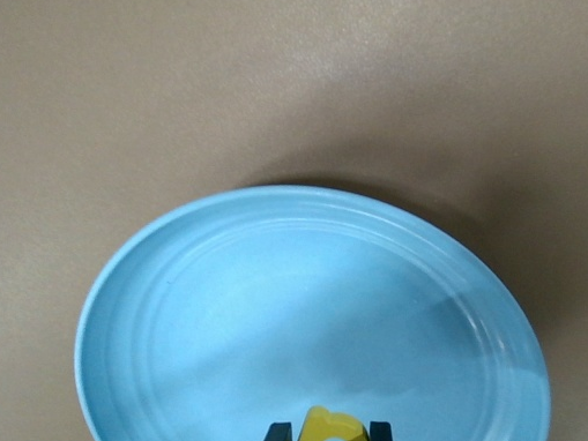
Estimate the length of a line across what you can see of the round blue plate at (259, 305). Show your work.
Real span ≈ 17.8 cm
Opposite edges: (76, 344), (535, 339)
Span in the image = √((535 − 76)² + (344 − 339)²) = 459 px
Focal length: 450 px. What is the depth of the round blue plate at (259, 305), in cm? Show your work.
Distance from the camera = focal length × real span ÷ span in the image = 450 × 17.8 ÷ 459 = 17.5 cm
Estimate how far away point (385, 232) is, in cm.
16.4
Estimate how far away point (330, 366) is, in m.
0.198
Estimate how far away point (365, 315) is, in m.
0.187
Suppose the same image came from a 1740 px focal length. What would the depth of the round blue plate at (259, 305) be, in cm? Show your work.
Distance from the camera = focal length × real span ÷ span in the image = 1740 × 17.8 ÷ 459 = 67.5 cm
